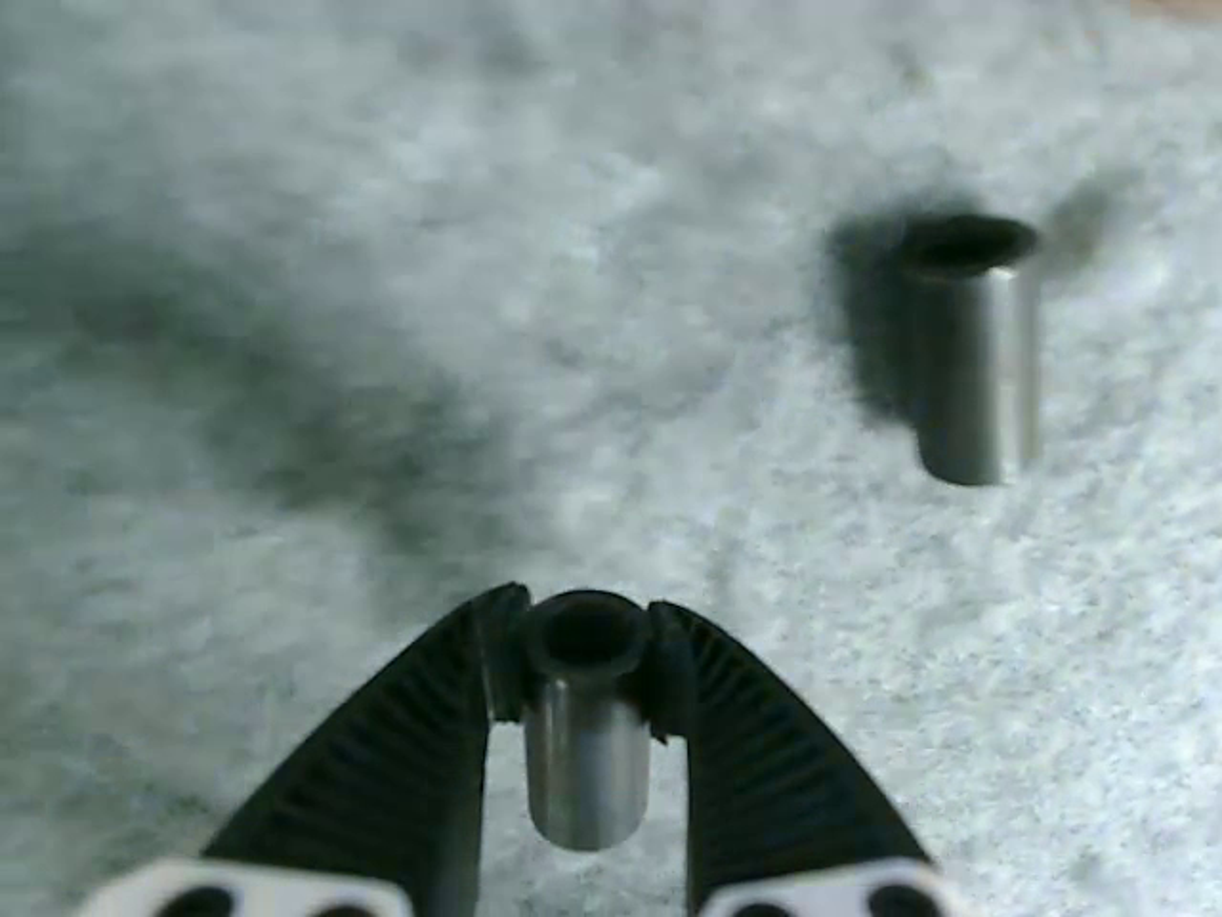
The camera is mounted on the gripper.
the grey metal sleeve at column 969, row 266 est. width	1.6 cm
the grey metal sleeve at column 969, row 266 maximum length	3.8 cm
